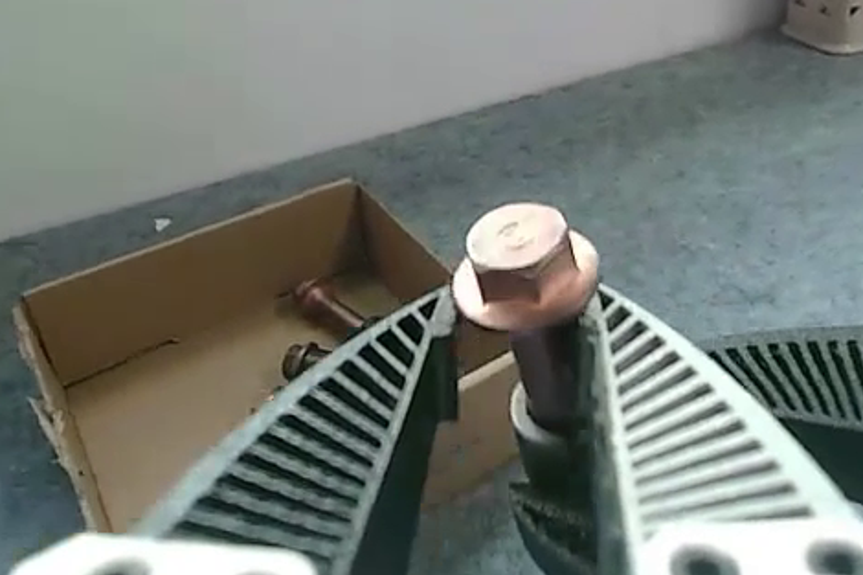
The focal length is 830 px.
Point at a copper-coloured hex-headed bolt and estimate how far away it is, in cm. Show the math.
Location: (518, 256)
Edge pixels: (456, 302), (574, 321)
Apparent size = sqrt((574 - 456)^2 + (321 - 302)^2) = 120 px
Real size: about 1.7 cm
Depth = focal length * real size / apparent size = 830 * 1.7 / 120 = 11.8 cm
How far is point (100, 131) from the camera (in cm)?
46.1
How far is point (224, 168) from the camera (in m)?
0.507
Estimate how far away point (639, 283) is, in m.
0.413
